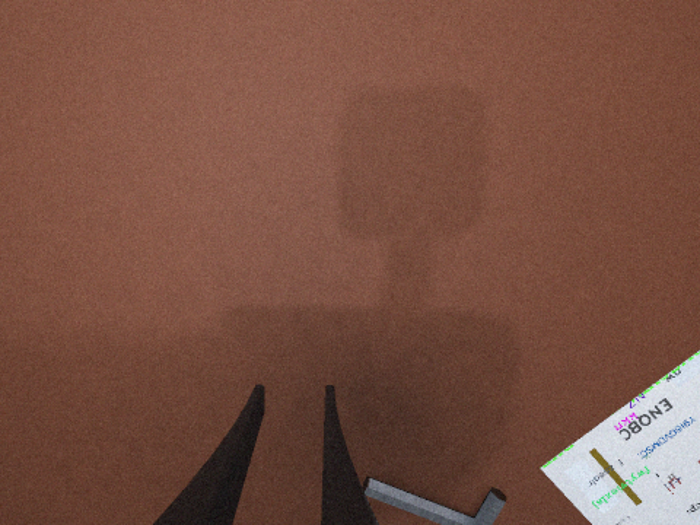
In the depth comparison of the surface at x=554, y=419 and the surface at x=111, y=149, the closer one is the surface at x=111, y=149.
The z-distance from the camera to the hex key located at x=435, y=508 is one hundred eighty-nine millimetres.
From where the picture was taken, the surface at x=409, y=271 is about one hundred seventy-two millimetres away.
Seen from the camera, the surface at x=95, y=358 lies at a depth of one hundred seventy-six millimetres.
The surface at x=534, y=441 sits one hundred ninety millimetres from the camera.
From the viewpoint of this photo, the surface at x=503, y=305 is one hundred seventy-six millimetres away.
The range from the camera to the surface at x=41, y=454 is one hundred eighty-five millimetres.
